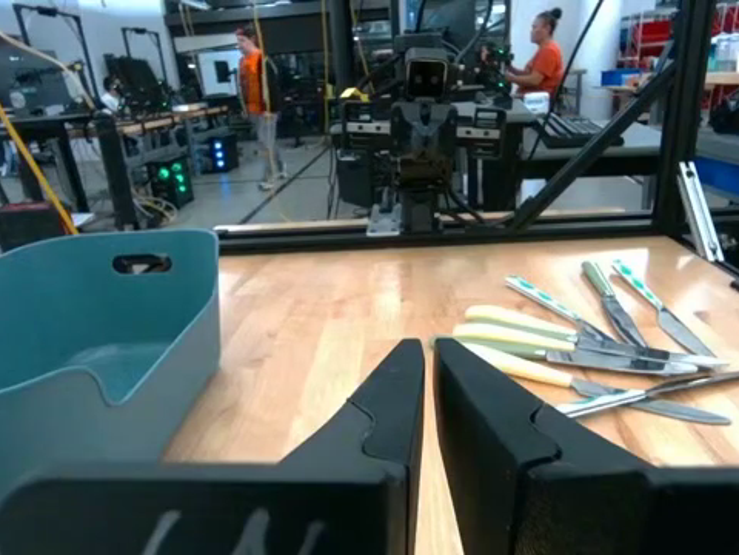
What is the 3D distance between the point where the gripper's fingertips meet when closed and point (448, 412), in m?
0.02

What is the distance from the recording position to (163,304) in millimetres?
489

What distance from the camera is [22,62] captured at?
367.4cm

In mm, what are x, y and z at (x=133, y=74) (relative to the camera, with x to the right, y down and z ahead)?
(-1944, -1666, 4148)

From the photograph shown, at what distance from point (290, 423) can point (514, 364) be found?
0.19 meters

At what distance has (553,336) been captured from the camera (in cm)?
46.4

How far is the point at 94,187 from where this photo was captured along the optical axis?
4495 millimetres

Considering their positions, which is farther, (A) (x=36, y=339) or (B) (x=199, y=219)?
(B) (x=199, y=219)

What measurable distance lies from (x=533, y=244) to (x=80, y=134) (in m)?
4.07

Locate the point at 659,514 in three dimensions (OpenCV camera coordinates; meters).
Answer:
(0.021, 0.017, 0.035)

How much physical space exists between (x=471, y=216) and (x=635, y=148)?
493 mm

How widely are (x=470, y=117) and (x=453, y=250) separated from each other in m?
0.21

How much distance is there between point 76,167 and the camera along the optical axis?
416.7 centimetres

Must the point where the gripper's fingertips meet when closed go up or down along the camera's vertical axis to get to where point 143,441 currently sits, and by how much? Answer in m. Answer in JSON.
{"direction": "down", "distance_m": 0.084}

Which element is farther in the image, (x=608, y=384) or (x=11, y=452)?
(x=608, y=384)

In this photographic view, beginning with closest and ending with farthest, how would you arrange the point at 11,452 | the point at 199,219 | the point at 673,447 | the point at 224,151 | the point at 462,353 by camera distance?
the point at 462,353, the point at 11,452, the point at 673,447, the point at 199,219, the point at 224,151

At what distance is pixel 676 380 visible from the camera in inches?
15.17

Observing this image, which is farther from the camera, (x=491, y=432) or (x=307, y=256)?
(x=307, y=256)

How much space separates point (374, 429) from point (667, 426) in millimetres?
354

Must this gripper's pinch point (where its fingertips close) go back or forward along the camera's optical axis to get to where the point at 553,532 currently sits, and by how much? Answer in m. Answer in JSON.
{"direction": "back", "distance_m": 0.058}

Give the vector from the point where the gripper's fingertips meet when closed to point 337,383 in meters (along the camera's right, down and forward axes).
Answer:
(-0.040, 0.070, 0.320)

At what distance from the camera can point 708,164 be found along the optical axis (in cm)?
225.6

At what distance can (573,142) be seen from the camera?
109.1 cm

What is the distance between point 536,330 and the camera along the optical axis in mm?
476

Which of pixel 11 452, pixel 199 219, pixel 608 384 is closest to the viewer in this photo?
pixel 11 452

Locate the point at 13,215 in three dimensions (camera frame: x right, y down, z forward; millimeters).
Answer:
(-2624, -459, 3717)

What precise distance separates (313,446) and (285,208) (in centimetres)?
379.4
